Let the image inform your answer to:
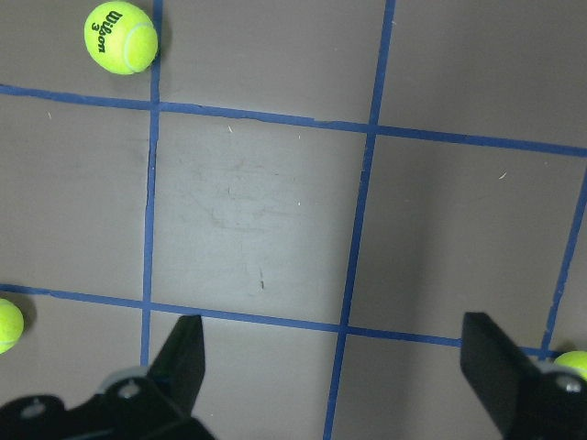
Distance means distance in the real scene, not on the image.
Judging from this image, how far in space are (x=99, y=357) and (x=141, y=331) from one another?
68 mm

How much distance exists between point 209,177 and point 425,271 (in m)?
0.269

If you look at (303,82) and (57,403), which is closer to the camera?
(57,403)

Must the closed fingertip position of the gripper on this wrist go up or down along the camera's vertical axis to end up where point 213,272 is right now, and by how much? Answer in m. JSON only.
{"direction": "down", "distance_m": 0.026}

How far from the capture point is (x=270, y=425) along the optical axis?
0.548 meters

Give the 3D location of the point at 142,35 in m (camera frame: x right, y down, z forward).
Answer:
(-0.153, -0.177, 0.413)

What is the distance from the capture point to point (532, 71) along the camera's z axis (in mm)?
445

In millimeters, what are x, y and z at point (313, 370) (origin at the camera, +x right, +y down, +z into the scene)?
(15, 188, 529)

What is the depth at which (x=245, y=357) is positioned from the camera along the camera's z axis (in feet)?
1.734

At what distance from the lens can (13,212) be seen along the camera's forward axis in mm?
500

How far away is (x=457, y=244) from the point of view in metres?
0.487

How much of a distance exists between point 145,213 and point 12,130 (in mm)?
173

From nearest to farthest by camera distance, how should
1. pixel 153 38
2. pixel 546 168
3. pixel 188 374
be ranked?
pixel 188 374
pixel 153 38
pixel 546 168

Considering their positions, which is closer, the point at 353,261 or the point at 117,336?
the point at 353,261

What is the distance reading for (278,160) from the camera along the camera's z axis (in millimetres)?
475

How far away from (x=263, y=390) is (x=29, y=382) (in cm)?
30.2

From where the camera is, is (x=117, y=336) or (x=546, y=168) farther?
(x=117, y=336)

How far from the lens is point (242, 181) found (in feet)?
1.582

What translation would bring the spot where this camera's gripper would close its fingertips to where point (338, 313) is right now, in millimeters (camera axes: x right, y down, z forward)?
(34, 75, 352)

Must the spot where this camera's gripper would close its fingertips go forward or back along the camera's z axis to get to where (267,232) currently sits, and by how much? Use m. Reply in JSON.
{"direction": "forward", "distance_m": 0.334}

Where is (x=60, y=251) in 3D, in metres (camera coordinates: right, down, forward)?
(-0.286, 0.039, 0.509)

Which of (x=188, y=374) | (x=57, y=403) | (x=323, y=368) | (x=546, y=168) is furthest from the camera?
(x=323, y=368)

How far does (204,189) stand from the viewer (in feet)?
1.593

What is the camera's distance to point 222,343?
1.724 feet

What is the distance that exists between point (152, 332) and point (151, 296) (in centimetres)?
4.7

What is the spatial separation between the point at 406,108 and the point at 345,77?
0.241 ft

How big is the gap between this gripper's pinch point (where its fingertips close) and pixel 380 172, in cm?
33.5
